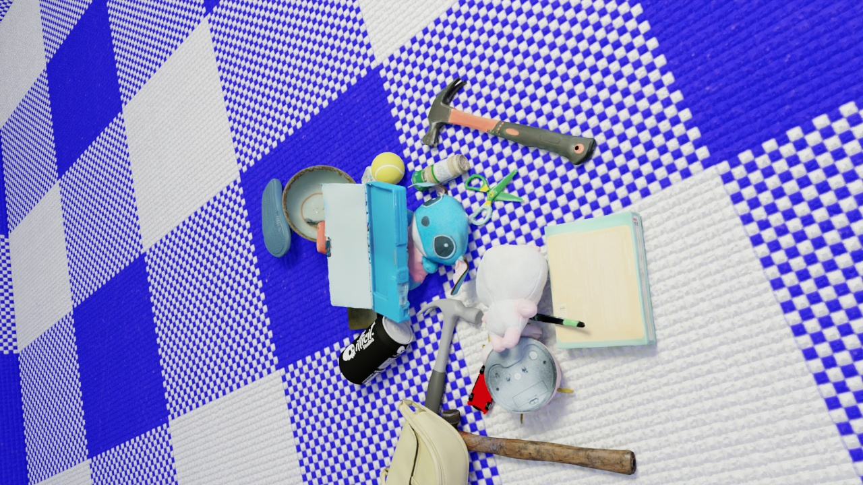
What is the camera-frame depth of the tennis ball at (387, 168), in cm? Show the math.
Edges: (370, 167), (405, 167)
Physical size across the view ≈ 6.8 cm
Size in the image = 405 - 370 = 35 px
Focal length ≈ 620 px
Distance = focal length × physical size / size in the image = 620 × 6.8 / 35 = 120.5 cm
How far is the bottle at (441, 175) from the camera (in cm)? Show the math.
Edges: (412, 184), (468, 160)
Physical size across the view ≈ 11.2 cm
Size in the image = √((468 - 412)² + (184 - 160)²) = 61 px
Distance = focal length × physical size / size in the image = 620 × 11.2 / 61 = 113.8 cm
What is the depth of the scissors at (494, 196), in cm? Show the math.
Edges: (466, 179), (516, 173)
Physical size across the view ≈ 8.8 cm
Size in the image = √((516 - 466)² + (179 - 173)²) = 50 px
Distance = focal length × physical size / size in the image = 620 × 8.8 / 50 = 109.1 cm
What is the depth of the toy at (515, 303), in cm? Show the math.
Edges: (510, 245), (510, 348)
Physical size across the view ≈ 16.4 cm
Size in the image = 348 - 245 = 103 px
Distance = focal length × physical size / size in the image = 620 × 16.4 / 103 = 98.7 cm
